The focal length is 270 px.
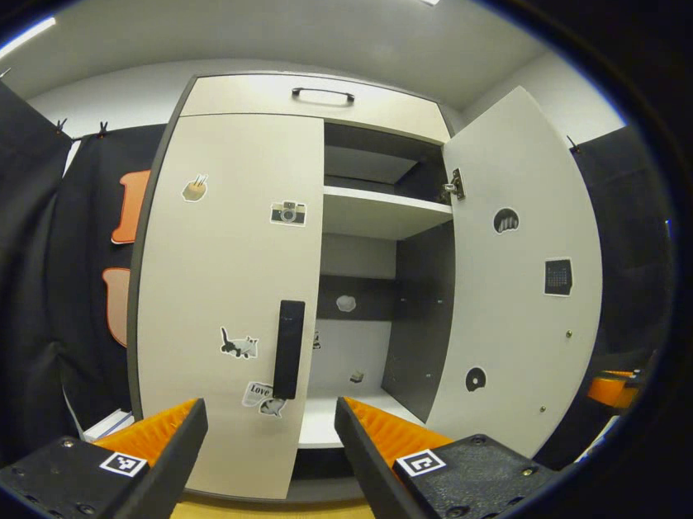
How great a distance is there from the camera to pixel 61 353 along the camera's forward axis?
1.516 ft

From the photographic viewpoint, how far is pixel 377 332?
0.68 m

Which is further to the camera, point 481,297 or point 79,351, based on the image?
point 79,351

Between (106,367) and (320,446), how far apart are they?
2.803ft

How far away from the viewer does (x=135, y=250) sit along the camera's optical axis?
28.7 cm

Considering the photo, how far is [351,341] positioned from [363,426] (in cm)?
57.4

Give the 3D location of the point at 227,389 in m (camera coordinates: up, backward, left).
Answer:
(-0.210, -0.302, 0.156)

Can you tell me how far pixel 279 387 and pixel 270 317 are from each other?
10.7cm

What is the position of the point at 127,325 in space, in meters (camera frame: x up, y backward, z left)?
(-0.108, -0.269, 0.305)

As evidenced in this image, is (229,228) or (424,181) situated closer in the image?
(229,228)

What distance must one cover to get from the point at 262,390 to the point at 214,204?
0.31 metres

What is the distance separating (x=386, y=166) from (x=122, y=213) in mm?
860

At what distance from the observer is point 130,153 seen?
2.253 ft

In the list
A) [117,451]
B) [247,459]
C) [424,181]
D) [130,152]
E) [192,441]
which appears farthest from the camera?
[130,152]

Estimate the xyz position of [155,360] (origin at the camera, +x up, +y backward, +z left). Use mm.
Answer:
(-167, -276, 261)

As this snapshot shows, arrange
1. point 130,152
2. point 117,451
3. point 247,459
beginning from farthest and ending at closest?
point 130,152 → point 247,459 → point 117,451

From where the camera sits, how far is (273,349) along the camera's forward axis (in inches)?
12.85

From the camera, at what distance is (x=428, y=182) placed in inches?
21.27

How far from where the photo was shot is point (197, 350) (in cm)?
29.7

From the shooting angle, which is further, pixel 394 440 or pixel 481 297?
pixel 481 297

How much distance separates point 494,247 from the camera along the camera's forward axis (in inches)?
13.54

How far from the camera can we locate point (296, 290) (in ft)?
1.13

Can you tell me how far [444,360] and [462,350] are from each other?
63 millimetres
